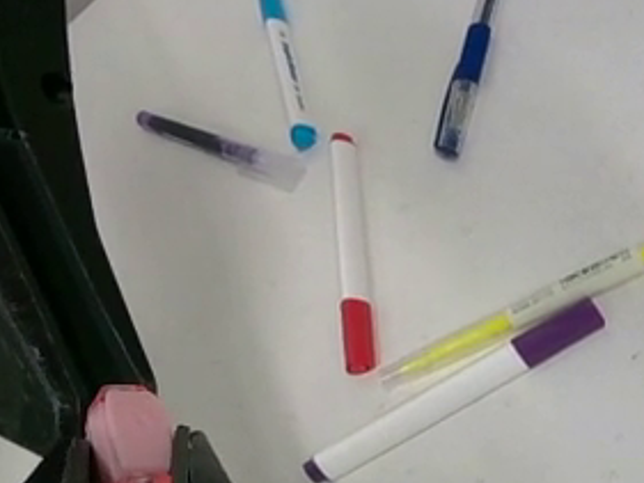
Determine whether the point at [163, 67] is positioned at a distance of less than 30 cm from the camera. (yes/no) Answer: No
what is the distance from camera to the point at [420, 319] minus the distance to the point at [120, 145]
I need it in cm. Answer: -17.5
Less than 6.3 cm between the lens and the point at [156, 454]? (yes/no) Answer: No
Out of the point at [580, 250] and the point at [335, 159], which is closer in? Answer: point at [580, 250]
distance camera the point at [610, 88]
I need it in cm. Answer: 37.9
